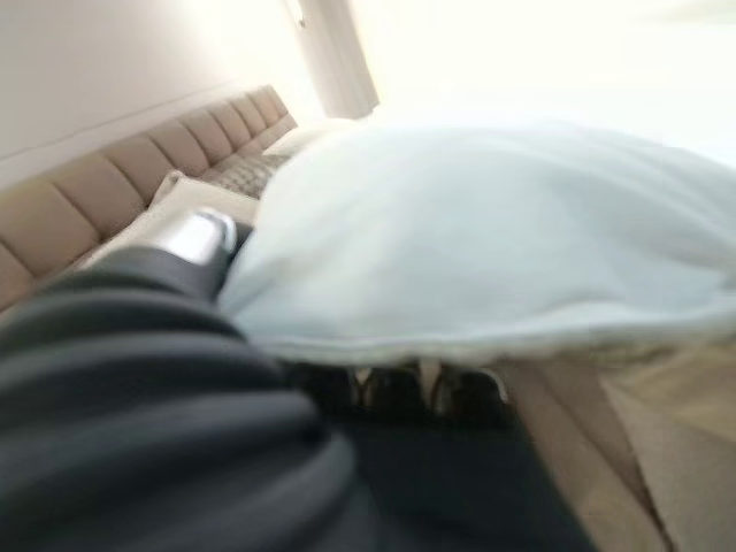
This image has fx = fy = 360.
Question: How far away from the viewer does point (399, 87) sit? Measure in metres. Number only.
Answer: 3.08

